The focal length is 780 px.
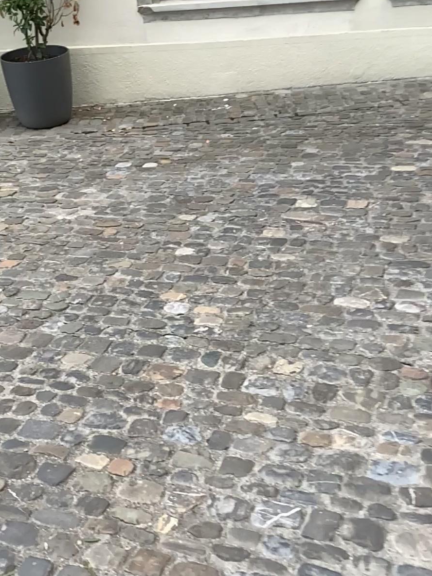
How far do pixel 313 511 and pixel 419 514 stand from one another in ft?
0.87

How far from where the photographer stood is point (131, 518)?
2.08 m

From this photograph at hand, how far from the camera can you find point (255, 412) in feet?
8.05

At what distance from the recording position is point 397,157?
458 centimetres

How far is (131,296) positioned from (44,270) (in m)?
0.55

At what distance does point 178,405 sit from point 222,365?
261mm

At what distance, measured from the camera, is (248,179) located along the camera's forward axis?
175 inches

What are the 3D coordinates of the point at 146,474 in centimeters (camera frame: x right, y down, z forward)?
(-20, 54, 224)

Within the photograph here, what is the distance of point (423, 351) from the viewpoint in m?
2.68

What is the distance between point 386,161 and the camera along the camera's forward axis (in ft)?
14.9

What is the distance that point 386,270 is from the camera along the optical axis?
3.25 m

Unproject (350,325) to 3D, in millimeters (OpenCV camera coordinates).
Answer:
(491, 136, 2874)

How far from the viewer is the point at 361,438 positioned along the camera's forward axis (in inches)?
90.2

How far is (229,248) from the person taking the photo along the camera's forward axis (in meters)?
3.59

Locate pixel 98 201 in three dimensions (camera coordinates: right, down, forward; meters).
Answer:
(-0.66, -0.49, 4.36)

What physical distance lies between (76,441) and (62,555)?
0.46m
